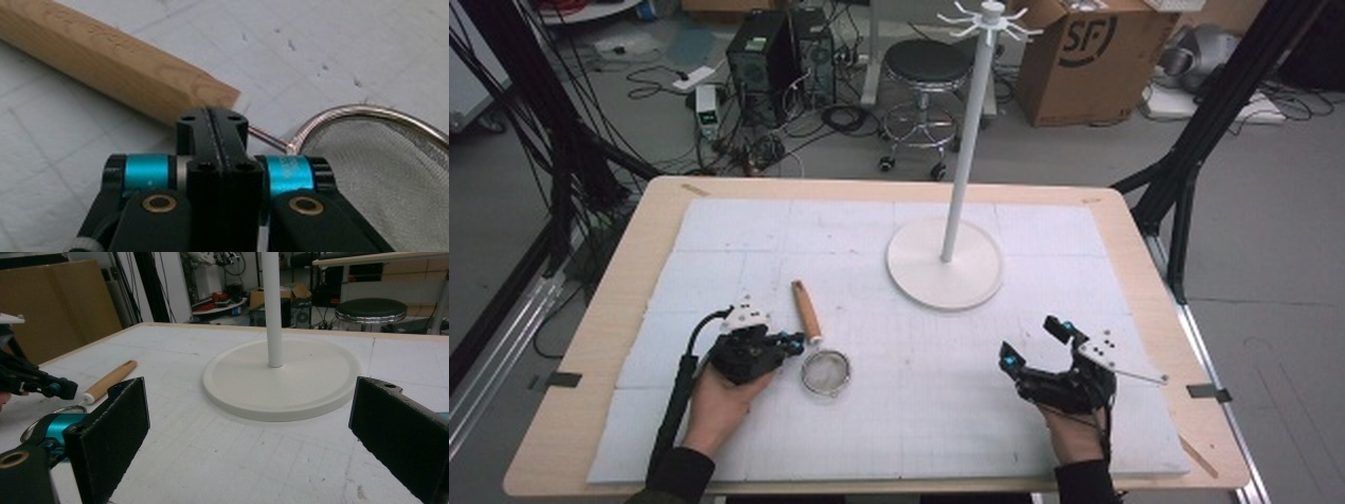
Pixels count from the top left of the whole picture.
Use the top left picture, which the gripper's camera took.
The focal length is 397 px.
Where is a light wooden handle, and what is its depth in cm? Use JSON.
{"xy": [75, 43], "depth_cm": 12.3}
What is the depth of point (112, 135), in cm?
12.6
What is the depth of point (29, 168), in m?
0.114
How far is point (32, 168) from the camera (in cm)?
11.5
